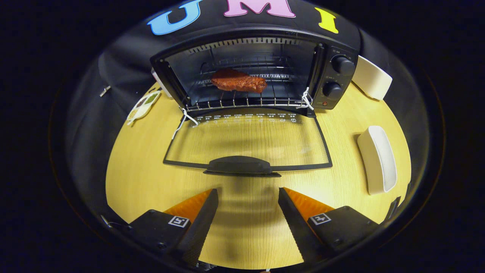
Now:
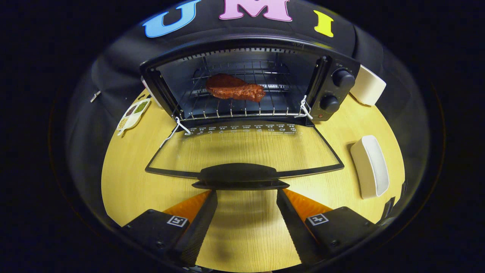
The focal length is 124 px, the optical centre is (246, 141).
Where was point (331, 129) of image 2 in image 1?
[337, 118]
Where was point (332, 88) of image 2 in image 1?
[333, 74]
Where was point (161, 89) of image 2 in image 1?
[170, 79]
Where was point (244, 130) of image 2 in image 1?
[247, 119]
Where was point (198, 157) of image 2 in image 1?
[205, 146]
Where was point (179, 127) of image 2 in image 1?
[186, 117]
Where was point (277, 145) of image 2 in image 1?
[280, 134]
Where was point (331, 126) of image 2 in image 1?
[337, 116]
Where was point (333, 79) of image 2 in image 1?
[333, 65]
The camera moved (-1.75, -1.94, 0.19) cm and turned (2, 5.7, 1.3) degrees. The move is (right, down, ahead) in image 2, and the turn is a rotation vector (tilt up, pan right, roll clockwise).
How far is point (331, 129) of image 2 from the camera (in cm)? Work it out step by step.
Match in image 1: (337, 118)
Lens distortion: too large to triangulate
Depth by eye ≈ 24.1 cm
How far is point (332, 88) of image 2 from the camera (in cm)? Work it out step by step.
Match in image 1: (333, 74)
Lens distortion: too large to triangulate
Depth by eye ≈ 14.3 cm
